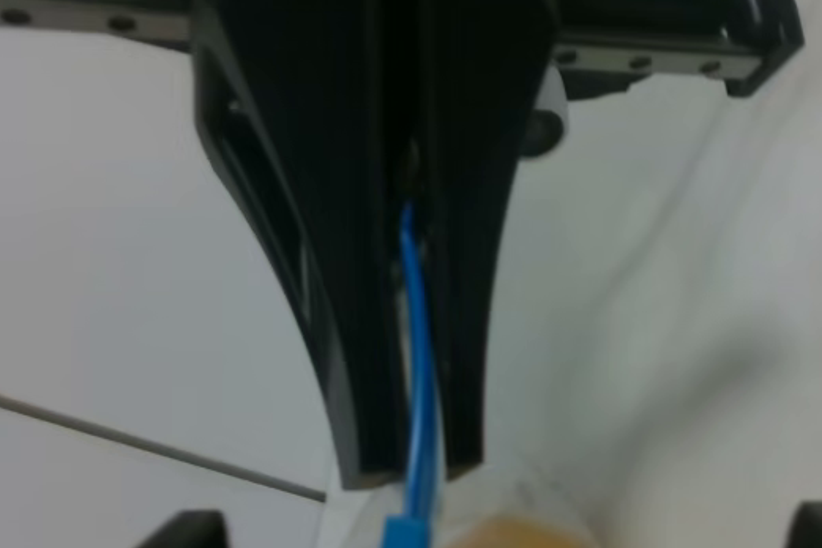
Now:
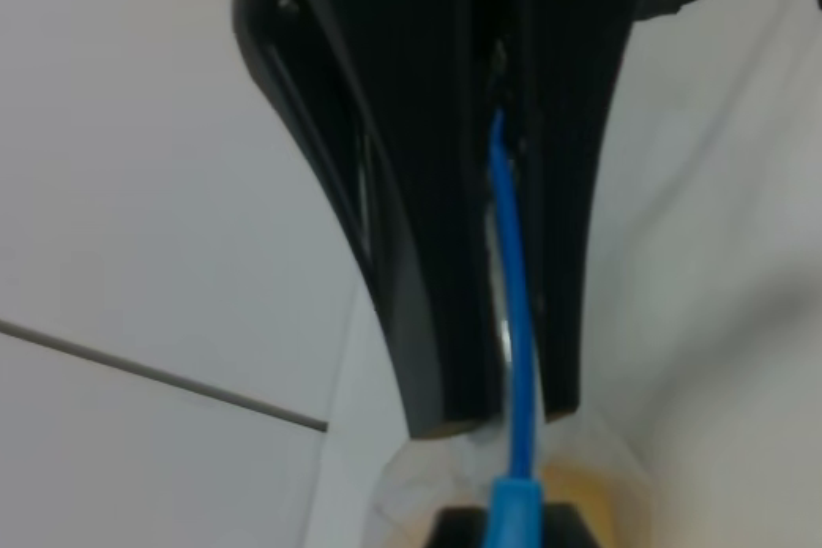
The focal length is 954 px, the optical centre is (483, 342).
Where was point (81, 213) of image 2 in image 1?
[88, 295]
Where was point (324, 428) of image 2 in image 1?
[323, 499]
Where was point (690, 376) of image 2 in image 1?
[652, 436]
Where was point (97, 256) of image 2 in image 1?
[102, 335]
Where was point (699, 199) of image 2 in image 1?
[659, 269]
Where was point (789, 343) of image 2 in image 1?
[739, 402]
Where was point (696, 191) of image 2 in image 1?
[656, 262]
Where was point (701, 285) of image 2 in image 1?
[661, 349]
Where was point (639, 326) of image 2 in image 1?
[607, 389]
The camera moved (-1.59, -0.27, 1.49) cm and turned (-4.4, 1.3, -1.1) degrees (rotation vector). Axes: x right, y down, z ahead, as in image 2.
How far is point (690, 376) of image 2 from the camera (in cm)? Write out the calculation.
Same point in image 1: (652, 436)
Lens distortion: small
With the camera's turn undone = (652, 436) rotated by (4.4, -1.3, 1.1) degrees = (628, 365)
Disparity in x = 628 − 690 = -62 px
Pixels from centre = 628 − 483 = 145 px
Depth = (focal length × move right − pixels from centre × move ahead) / disparity = (954 × (-1.59) − 145 × 1.49) / (-62) = (-1516.86 − 216.05) / (-62) = -1732.91 / (-62) = 28.0 cm
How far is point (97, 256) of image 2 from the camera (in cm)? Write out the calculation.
Same point in image 1: (102, 335)
Lens distortion: small
With the camera's turn undone = (102, 335) rotated by (4.4, -1.3, 1.1) degrees = (76, 254)
Disparity in x = 76 − 97 = -21 px
Pixels from centre = 76 − 483 = -407 px
Depth = (focal length × move right − pixels from centre × move ahead) / disparity = (954 × (-1.59) − (-407) × 1.49) / (-21) = (-1516.86 − (-606.43)) / (-21) = -910.43 / (-21) = 43.4 cm
